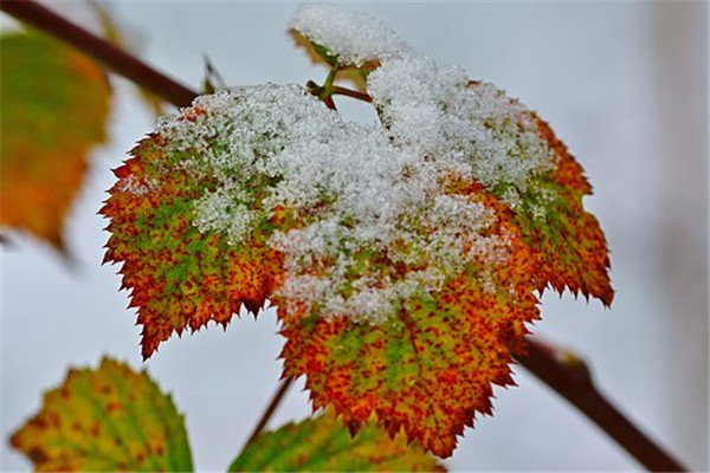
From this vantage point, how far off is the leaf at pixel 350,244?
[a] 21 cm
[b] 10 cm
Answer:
a
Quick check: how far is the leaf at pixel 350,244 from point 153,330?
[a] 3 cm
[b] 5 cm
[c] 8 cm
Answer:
a
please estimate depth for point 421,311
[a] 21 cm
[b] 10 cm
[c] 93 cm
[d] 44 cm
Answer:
a
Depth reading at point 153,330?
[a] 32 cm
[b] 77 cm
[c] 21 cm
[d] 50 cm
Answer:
c
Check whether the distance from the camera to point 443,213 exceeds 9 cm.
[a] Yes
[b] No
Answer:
a
